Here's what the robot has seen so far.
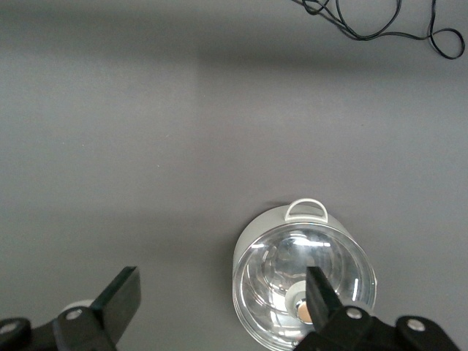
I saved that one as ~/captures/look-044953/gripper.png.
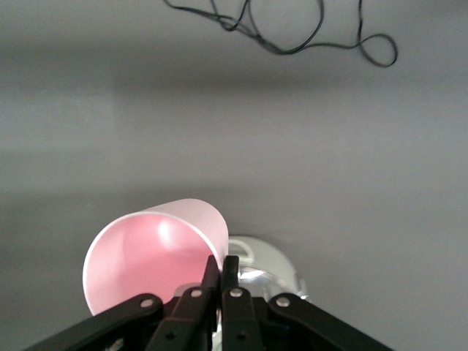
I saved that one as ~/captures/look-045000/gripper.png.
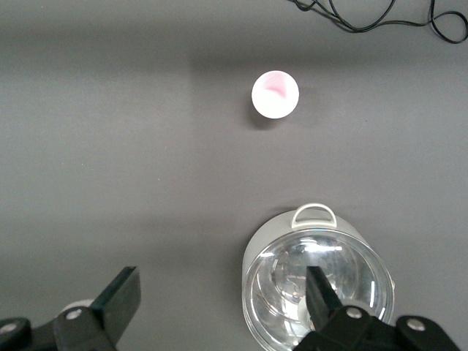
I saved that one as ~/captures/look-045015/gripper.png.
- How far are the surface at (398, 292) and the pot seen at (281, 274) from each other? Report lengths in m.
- 0.25 metres.
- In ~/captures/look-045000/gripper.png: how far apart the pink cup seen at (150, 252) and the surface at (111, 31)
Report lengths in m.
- 0.45 metres.
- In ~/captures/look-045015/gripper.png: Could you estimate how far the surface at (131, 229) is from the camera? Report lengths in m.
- 0.59 metres.
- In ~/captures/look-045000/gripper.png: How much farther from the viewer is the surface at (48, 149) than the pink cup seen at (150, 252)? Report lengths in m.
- 0.32 metres.
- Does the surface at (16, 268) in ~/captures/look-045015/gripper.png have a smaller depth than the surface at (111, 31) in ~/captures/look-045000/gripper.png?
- No.
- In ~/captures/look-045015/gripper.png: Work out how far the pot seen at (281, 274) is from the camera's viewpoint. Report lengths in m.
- 0.55 metres.
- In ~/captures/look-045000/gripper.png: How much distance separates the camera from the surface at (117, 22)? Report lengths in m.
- 0.50 metres.
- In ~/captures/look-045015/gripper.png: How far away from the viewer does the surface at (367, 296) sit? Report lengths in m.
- 0.50 metres.
